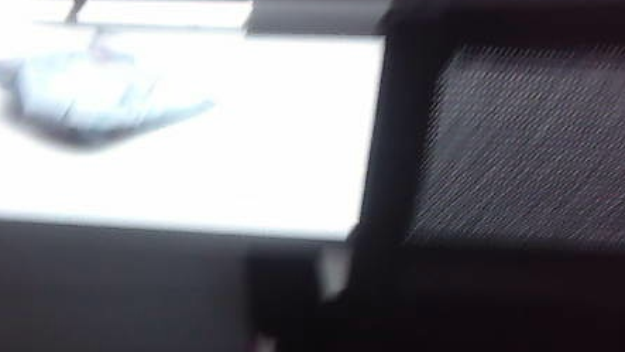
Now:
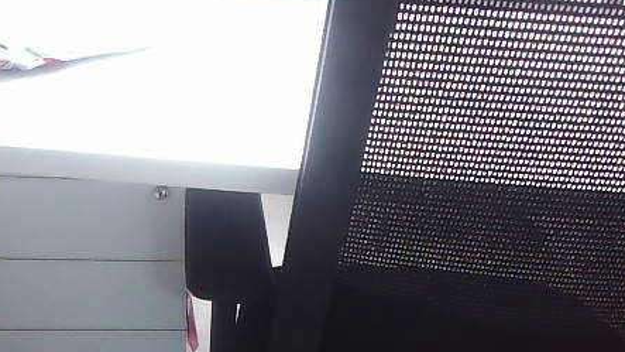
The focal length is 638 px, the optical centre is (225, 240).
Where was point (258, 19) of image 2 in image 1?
[311, 64]
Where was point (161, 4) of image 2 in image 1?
[218, 53]
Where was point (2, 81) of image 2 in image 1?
[78, 152]
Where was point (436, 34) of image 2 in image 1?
[475, 131]
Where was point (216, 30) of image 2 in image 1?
[270, 80]
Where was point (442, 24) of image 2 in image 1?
[480, 123]
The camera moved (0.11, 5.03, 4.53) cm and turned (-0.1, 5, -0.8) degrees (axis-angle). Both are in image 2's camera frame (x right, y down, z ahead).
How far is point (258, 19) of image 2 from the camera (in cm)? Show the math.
Same point in image 1: (311, 64)
Lens distortion: small
With the camera's turn undone = (311, 64) rotated by (0.1, -5, 0.8) degrees = (257, 65)
Shift in y = 65 - 19 = 46 px
Pixels from centre = 65 - 240 = -175 px
Depth = (focal length * move down - pixels from centre * move ahead) / shift = (638 * 5.03 - (-175) * 4.53) / 46 = (3209.14 - (-792.75)) / 46 = 4001.89 / 46 = 87.0 cm
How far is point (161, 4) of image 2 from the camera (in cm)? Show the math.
Same point in image 1: (218, 53)
Lens distortion: small
With the camera's turn undone = (218, 53) rotated by (0.1, -5, 0.8) degrees = (165, 50)
Shift in y = 50 - 4 = 46 px
Pixels from centre = 50 - 240 = -190 px
Depth = (focal length * move down - pixels from centre * move ahead) / shift = (638 * 5.03 - (-190) * 4.53) / 46 = (3209.14 - (-860.7)) / 46 = 4069.84 / 46 = 88.5 cm
